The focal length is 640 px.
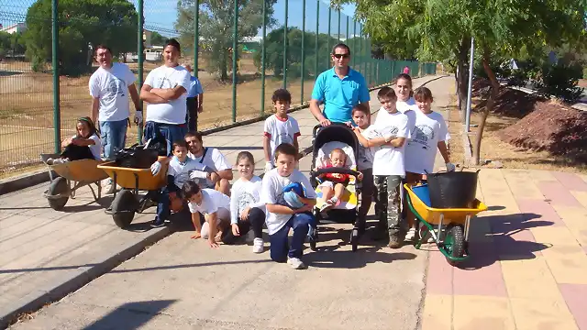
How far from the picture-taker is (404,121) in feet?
20.2

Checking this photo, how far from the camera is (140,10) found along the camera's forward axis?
11.1 m

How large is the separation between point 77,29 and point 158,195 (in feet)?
13.4

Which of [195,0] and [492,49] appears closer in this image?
[492,49]

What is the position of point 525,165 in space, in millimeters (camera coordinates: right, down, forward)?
(4025, 8, 11078)

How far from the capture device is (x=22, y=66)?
28.3ft

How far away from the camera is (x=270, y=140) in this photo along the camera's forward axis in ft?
22.5

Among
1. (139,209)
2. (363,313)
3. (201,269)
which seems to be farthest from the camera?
(139,209)

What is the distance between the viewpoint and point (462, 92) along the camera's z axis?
67.6ft

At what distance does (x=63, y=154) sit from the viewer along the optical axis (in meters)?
7.14

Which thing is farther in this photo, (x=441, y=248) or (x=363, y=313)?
(x=441, y=248)

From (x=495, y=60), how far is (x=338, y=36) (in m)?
7.09

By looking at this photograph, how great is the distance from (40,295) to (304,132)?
11.3 m

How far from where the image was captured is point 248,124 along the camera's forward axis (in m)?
16.8

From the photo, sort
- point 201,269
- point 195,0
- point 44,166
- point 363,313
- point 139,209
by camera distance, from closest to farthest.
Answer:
point 363,313 < point 201,269 < point 139,209 < point 44,166 < point 195,0

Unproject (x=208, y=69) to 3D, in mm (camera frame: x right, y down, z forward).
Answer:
(-2066, -2334, 15523)

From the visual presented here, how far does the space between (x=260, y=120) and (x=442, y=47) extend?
813 centimetres

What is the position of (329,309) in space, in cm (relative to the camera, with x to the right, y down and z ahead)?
(27, 108, 478)

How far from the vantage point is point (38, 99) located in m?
9.02

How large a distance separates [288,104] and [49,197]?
2.80m

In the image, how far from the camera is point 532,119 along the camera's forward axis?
48.8ft

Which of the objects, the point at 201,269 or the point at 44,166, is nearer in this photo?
the point at 201,269

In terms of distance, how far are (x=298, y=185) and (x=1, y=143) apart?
5854 mm
